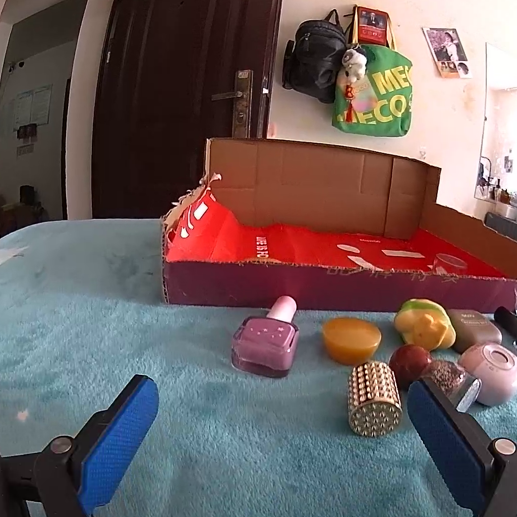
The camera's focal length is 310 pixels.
Q: If this photo were printed on thin paper and viewed from the front, which side would the round orange soap be on, left or right?
A: Right
Q: To swap the purple nail polish bottle seen at <265, 343> and the round orange soap, which way should someone at the camera slide the round orange soap, left or right?
A: Left
